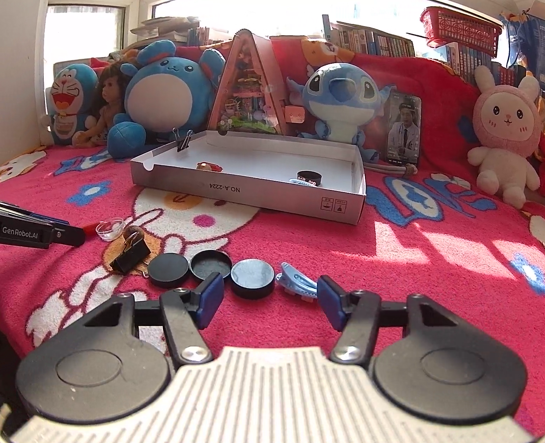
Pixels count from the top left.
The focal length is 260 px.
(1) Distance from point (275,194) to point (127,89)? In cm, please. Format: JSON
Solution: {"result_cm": 44.7}
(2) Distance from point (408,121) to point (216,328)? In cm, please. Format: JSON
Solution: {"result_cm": 52.5}
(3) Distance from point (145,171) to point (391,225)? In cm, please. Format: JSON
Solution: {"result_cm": 30.9}
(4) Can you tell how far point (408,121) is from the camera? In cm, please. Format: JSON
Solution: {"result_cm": 46.7}
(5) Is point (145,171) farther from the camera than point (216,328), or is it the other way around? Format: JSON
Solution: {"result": "point (145,171)"}
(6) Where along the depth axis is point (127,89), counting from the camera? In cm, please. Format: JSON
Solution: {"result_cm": 45.6}
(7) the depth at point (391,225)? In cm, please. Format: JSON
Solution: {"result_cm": 27.3}
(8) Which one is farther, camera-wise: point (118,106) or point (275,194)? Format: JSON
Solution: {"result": "point (118,106)"}
